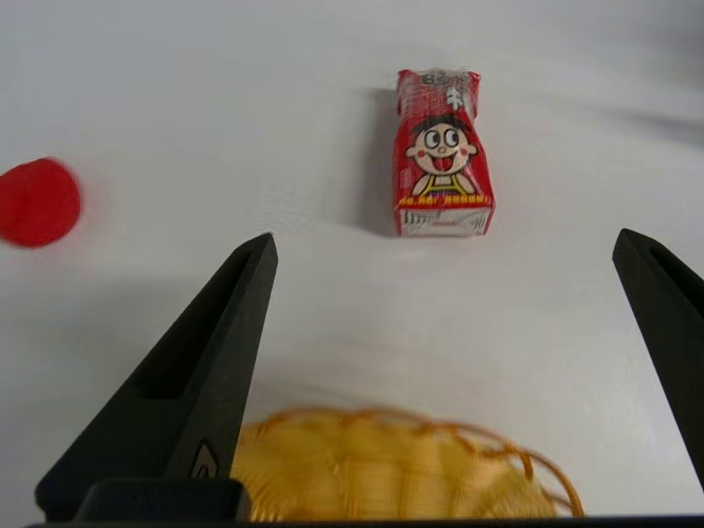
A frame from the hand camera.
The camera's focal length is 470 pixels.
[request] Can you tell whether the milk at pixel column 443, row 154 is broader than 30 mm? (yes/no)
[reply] yes
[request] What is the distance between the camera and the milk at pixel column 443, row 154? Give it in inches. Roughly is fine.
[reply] 9 in
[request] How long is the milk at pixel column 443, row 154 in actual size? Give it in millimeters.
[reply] 89 mm
